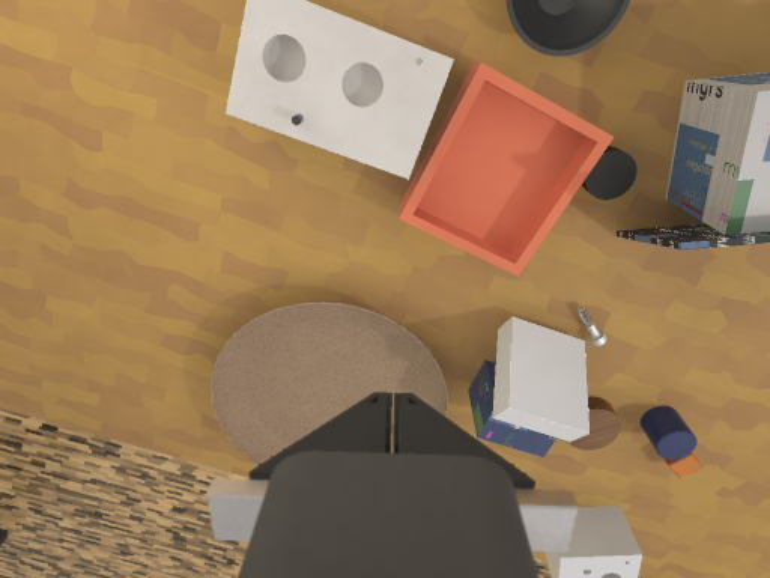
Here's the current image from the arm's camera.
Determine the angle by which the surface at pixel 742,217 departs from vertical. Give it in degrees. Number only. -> 90
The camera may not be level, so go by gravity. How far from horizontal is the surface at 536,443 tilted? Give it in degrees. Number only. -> 0
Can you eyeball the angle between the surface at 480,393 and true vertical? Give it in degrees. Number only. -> 0
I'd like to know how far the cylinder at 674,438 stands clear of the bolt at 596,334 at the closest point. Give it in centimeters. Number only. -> 11.9
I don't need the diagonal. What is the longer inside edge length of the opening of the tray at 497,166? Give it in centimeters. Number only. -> 11.5
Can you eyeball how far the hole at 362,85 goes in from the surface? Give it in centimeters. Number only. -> 1.2
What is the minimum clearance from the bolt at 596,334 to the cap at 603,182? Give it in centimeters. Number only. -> 11.0
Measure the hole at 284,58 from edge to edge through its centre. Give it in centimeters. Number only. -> 3.0
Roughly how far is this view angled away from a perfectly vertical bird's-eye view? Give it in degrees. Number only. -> 27
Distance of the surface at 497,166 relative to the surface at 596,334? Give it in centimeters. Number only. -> 20.1
